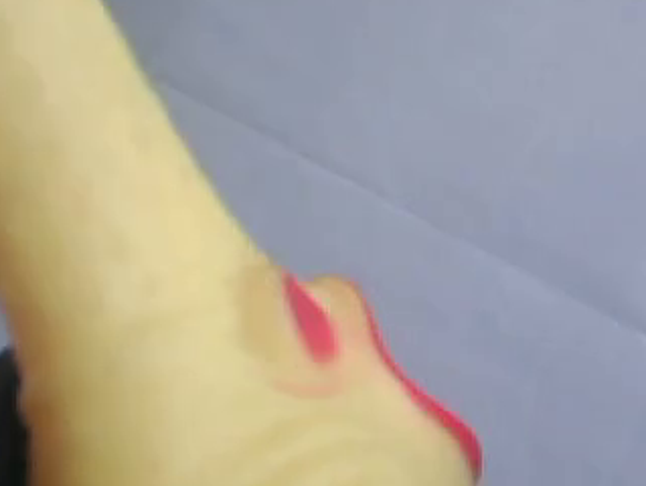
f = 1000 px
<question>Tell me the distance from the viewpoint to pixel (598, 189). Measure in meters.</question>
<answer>Estimated at 0.453 m.</answer>
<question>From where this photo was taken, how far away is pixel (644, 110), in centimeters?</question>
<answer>43.8 cm.</answer>
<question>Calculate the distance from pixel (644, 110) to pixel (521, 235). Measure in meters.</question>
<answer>Straight line: 0.083 m.</answer>
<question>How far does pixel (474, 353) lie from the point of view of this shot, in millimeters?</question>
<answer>Depth: 494 mm.</answer>
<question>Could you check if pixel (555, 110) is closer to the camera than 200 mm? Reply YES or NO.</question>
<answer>NO</answer>
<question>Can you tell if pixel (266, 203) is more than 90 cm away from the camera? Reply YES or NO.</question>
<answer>NO</answer>
